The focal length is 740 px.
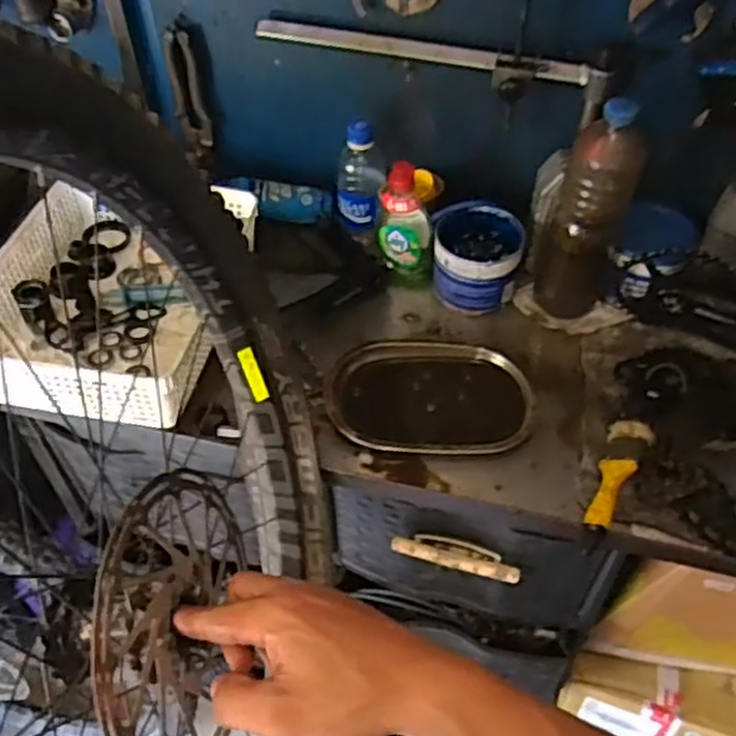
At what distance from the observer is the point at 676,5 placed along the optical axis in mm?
720

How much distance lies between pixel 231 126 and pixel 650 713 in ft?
3.13

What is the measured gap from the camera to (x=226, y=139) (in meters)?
1.00

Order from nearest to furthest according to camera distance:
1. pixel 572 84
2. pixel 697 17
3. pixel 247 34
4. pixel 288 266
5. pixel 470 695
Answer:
pixel 470 695 < pixel 697 17 < pixel 572 84 < pixel 247 34 < pixel 288 266

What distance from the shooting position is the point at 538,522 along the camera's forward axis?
708 millimetres

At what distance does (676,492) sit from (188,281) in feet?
1.63

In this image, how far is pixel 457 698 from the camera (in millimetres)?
354

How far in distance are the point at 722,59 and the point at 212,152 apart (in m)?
0.63

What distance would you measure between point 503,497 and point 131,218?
435 mm

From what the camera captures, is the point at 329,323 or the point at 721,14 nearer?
the point at 721,14

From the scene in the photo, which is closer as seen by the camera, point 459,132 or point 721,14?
point 721,14

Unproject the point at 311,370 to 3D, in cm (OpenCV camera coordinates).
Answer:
(-6.3, 0.3, 83.0)

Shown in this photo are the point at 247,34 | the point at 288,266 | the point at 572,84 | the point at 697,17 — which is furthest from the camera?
the point at 288,266

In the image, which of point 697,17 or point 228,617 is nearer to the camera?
point 228,617

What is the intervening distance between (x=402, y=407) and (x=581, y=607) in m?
0.32

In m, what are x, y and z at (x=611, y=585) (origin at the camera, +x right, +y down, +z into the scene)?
(0.273, 0.244, 0.835)

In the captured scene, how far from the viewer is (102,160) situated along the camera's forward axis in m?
0.49

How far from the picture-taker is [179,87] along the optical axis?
93.7 centimetres

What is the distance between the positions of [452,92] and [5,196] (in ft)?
2.02

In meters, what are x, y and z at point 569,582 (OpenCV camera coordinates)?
(0.228, 0.243, 0.845)

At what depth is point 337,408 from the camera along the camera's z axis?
0.79 meters

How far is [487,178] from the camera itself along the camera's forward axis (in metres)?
0.94

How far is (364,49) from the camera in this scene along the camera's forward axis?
2.694ft
